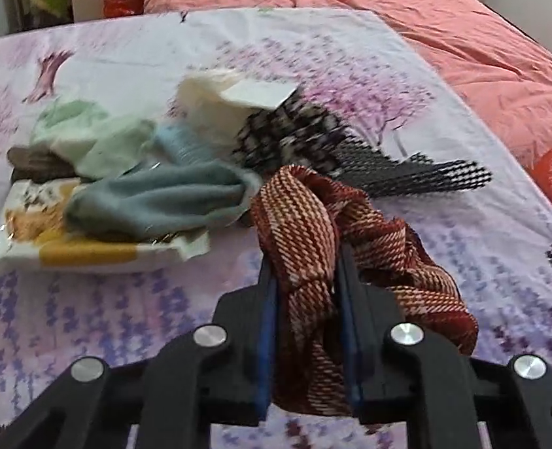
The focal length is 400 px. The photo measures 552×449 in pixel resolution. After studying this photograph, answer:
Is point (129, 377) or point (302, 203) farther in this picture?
point (302, 203)

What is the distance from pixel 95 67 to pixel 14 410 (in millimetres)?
328

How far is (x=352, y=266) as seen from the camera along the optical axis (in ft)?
0.336

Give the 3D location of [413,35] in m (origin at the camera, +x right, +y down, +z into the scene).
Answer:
(0.416, -0.572, 1.081)

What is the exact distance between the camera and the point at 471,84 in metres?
0.894

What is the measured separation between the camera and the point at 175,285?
0.744 feet

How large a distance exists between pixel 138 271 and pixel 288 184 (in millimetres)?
118

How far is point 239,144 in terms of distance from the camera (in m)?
0.256

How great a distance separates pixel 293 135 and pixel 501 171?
0.194 meters

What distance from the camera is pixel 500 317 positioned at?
0.740ft

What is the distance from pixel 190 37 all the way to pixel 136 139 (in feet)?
0.687

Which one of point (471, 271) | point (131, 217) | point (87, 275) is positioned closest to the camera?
point (131, 217)

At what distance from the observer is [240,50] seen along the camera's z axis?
15.70 inches

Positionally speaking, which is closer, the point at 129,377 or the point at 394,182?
the point at 129,377

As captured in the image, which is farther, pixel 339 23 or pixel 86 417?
pixel 339 23

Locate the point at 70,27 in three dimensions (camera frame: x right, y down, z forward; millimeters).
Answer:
(-266, -234, 416)

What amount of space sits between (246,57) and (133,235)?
26.2cm

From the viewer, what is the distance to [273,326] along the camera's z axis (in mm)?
90

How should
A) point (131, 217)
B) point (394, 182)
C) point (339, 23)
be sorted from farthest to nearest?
1. point (339, 23)
2. point (394, 182)
3. point (131, 217)

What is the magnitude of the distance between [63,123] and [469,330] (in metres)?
0.312

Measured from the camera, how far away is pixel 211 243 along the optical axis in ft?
0.810

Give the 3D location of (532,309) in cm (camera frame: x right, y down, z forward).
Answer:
(17.0, 6.4, 22.9)

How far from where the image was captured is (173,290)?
0.224 meters
